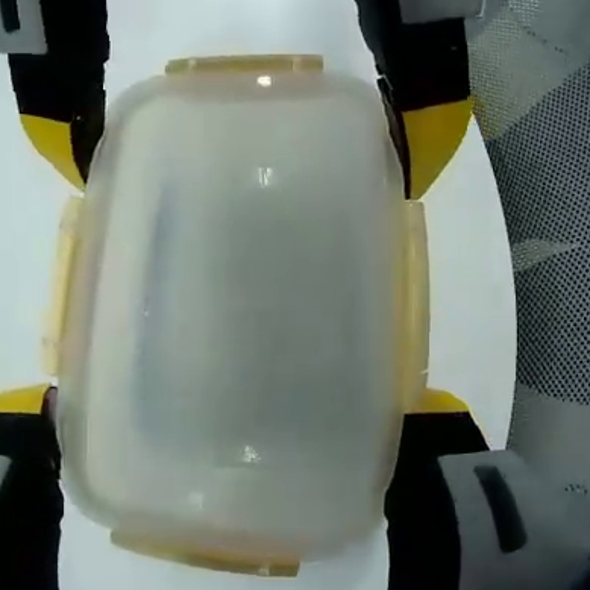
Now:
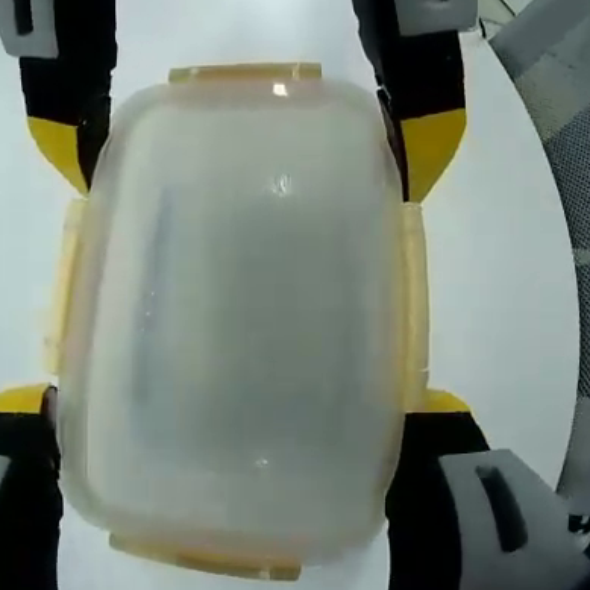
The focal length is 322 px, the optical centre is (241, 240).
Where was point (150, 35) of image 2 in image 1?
hidden
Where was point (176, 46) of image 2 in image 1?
hidden
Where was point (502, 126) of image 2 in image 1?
hidden
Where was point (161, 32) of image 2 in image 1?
hidden
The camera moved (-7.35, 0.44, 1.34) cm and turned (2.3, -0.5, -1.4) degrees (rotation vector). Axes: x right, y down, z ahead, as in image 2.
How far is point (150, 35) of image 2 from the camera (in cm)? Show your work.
In image 1: hidden, so can't triangulate
Depth ~ 25.0 cm
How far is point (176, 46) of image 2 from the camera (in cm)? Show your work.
In image 1: hidden, so can't triangulate
Depth ~ 23.6 cm
